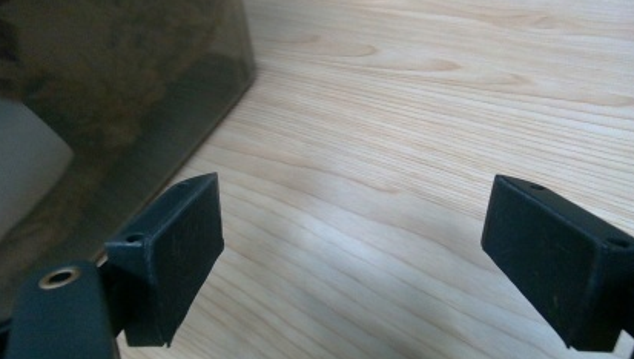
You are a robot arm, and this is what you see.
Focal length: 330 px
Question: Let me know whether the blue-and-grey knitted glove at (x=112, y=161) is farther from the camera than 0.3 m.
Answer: Not in this picture

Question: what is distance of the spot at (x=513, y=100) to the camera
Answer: 0.171 m

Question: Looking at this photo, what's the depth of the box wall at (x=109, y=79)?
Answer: 0.126 m

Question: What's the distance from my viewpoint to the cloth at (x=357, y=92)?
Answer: Not in the image

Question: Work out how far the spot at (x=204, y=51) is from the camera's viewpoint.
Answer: 0.162 m

